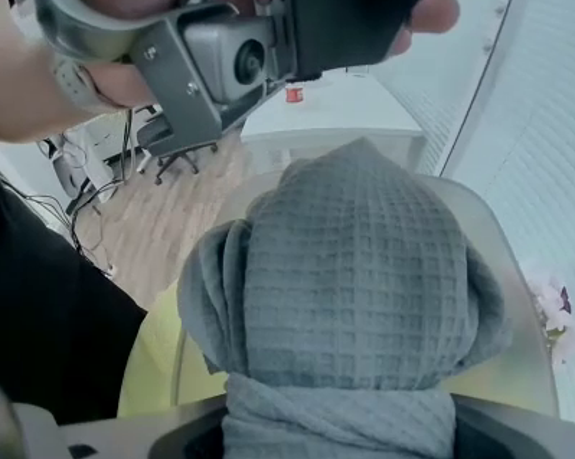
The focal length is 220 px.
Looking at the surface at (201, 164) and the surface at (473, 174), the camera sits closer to the surface at (473, 174).
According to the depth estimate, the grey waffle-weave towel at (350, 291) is 0.063 meters from the camera.
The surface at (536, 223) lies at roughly 0.247 meters from the camera.
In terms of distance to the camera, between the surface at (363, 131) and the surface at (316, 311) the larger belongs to the surface at (363, 131).
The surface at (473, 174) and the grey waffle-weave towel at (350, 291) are 0.615 meters apart.
